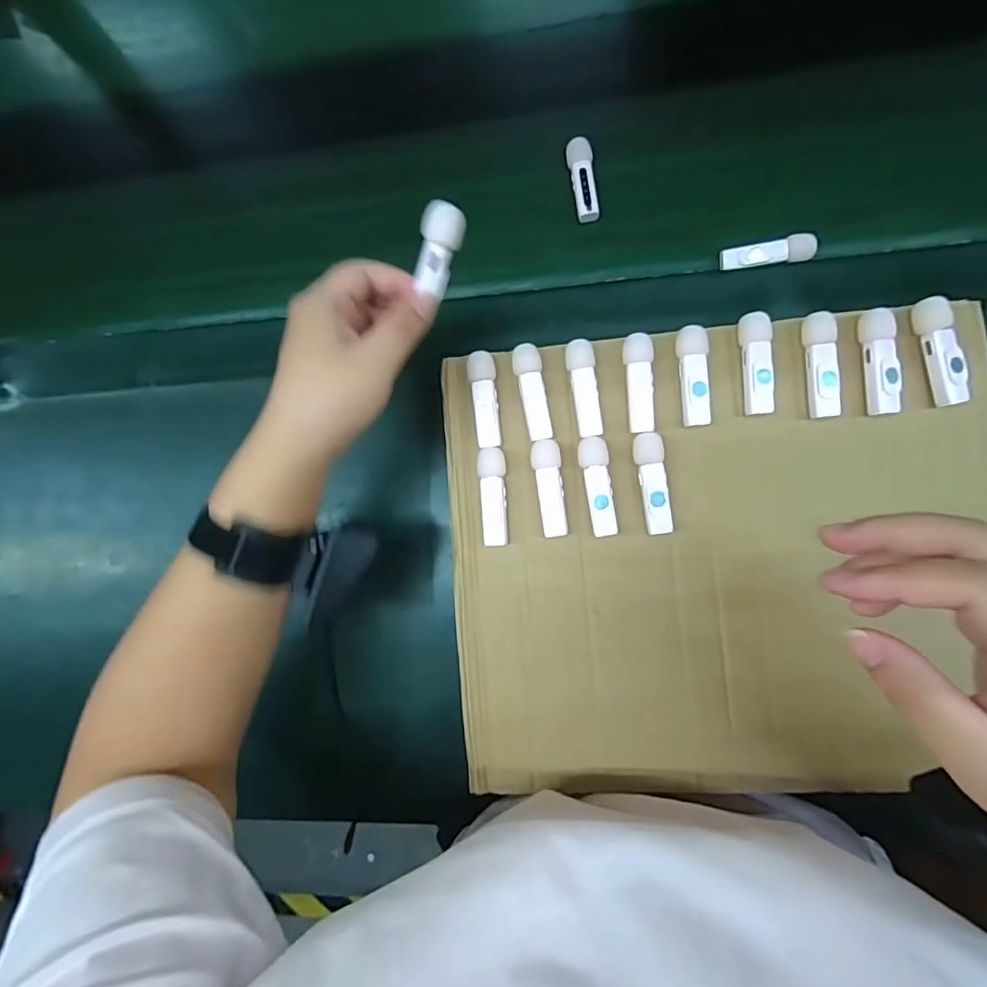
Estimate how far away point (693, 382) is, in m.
0.338
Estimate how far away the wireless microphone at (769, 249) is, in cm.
39.5
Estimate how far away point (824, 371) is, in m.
0.326
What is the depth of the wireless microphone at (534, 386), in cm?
36.0
